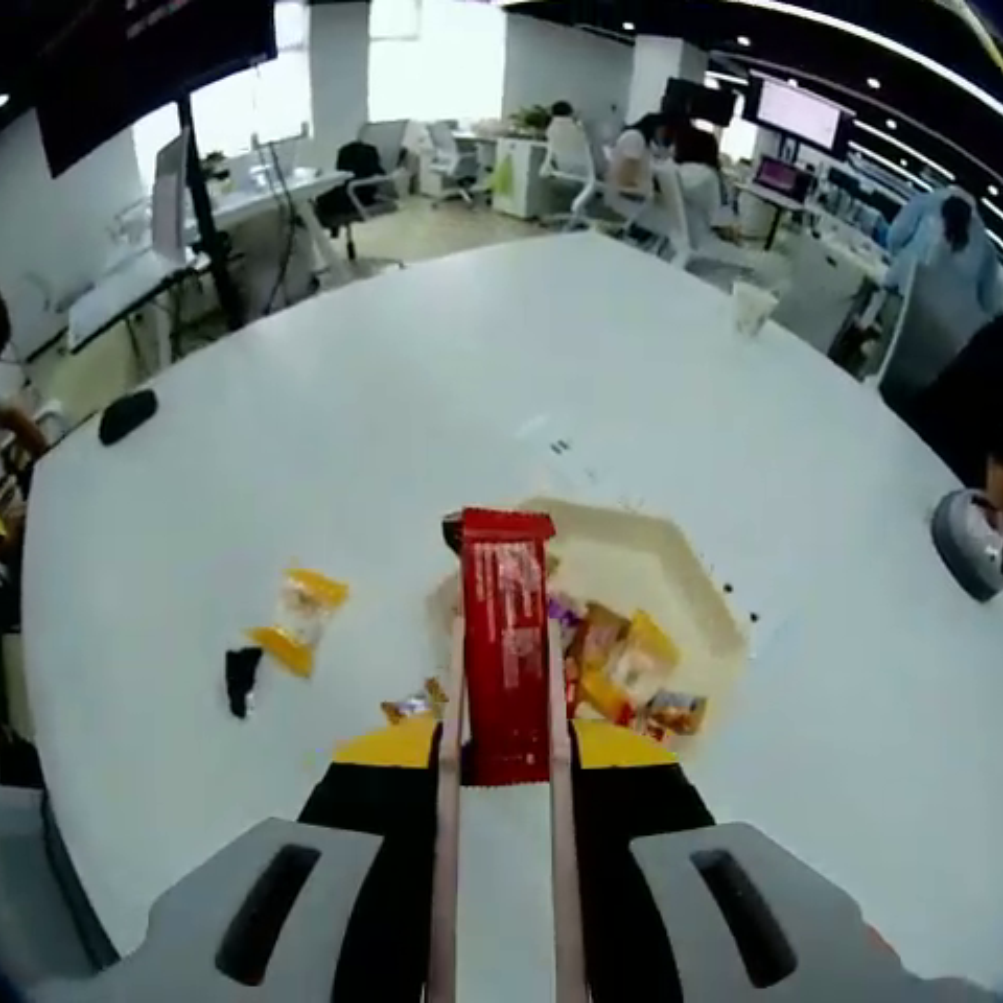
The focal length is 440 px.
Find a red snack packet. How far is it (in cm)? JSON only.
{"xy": [502, 542], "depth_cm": 14.1}
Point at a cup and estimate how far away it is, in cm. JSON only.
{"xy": [753, 304], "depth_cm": 54.7}
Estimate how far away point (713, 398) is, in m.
0.481
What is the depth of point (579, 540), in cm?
33.9
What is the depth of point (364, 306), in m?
0.575
